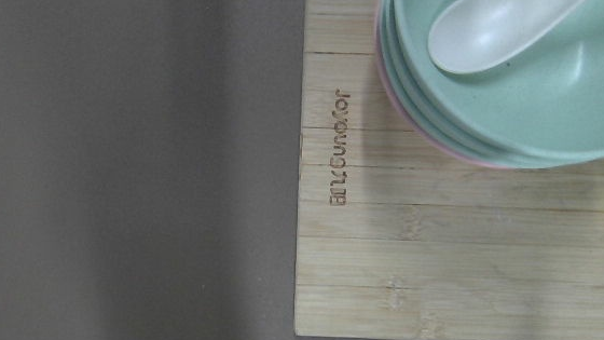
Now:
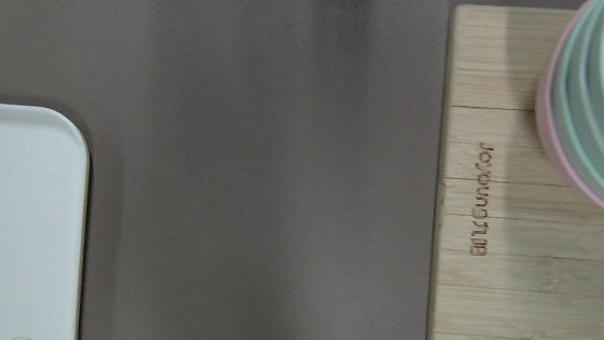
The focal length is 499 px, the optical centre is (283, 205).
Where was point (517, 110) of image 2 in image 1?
[371, 55]
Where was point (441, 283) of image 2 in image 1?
[302, 235]
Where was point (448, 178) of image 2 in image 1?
[305, 128]
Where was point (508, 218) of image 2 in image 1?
[367, 166]
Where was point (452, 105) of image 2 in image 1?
[306, 51]
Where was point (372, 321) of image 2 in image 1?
[238, 276]
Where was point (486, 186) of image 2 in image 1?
[344, 134]
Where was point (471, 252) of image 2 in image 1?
[331, 202]
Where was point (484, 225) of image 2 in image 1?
[343, 174]
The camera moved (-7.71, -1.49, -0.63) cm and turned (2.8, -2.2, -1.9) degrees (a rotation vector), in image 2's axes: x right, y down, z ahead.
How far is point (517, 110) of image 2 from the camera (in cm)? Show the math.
Match in image 1: (371, 55)
Lens distortion: small
Corrected for the turn = (371, 55) rotated by (-2.8, 2.2, 1.9) degrees = (394, 83)
Disparity in x = 394 - 517 = -123 px
Pixels from centre = 394 - 283 = 111 px
Depth = (focal length · move right - pixels from centre · move ahead) / disparity = (499 · (-7.71) - 111 · (-0.63)) / (-123) = (-3847.29 - (-69.93)) / (-123) = -3777.36 / (-123) = 30.7 cm
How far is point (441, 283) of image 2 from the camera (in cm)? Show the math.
Match in image 1: (302, 235)
Lens distortion: small
Corrected for the turn = (302, 235) rotated by (-2.8, 2.2, 1.9) degrees = (320, 261)
Disparity in x = 320 - 441 = -121 px
Pixels from centre = 320 - 283 = 37 px
Depth = (focal length · move right - pixels from centre · move ahead) / disparity = (499 · (-7.71) - 37 · (-0.63)) / (-121) = (-3847.29 - (-23.31)) / (-121) = -3823.98 / (-121) = 31.6 cm
